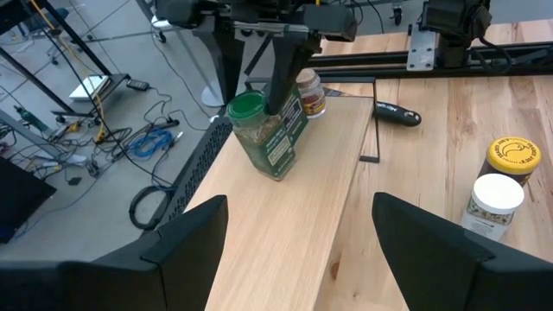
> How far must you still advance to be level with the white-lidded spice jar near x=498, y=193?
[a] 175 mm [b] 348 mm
a
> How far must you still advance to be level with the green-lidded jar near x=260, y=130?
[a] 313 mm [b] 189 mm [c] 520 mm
b
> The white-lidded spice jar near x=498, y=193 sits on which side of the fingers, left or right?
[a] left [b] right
b
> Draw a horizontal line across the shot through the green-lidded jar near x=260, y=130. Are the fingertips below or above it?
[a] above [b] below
b
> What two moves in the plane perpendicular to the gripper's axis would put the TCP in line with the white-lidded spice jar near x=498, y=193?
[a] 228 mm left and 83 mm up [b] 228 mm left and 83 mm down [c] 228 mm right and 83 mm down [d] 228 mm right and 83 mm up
c
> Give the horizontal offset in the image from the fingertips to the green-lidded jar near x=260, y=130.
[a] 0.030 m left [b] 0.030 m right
a
